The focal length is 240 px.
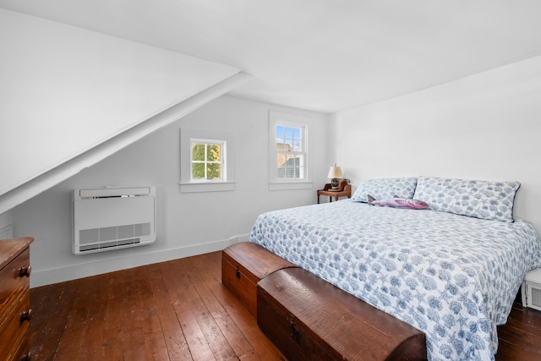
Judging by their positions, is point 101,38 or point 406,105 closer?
point 101,38

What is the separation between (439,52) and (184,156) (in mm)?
2971

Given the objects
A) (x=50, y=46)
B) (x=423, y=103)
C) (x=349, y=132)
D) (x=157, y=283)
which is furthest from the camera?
(x=349, y=132)

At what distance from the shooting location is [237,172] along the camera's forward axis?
358 cm

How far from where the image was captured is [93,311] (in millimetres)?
1971

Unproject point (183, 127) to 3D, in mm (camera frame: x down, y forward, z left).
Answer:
(-697, 3141, 1134)

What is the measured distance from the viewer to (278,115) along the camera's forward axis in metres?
3.94

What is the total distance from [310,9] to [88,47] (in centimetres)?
164

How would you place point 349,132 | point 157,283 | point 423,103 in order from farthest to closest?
point 349,132
point 423,103
point 157,283

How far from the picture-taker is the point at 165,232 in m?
3.05

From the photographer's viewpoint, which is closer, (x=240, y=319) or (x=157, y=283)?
(x=240, y=319)

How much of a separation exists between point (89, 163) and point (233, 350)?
1746mm

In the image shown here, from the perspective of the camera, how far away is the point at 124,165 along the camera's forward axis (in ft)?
9.17

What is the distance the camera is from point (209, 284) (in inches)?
96.3

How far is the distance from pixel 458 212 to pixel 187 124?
10.8ft

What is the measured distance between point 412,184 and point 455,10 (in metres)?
1.98

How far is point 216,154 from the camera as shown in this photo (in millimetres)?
3482

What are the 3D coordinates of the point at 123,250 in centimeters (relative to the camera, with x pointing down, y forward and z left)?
(82, 281, 172)

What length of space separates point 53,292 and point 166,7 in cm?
267

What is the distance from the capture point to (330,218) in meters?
2.30

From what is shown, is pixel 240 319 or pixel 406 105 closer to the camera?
pixel 240 319

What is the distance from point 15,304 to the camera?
1.07m

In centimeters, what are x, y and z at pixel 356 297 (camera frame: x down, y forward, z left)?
(76, 157, -56)
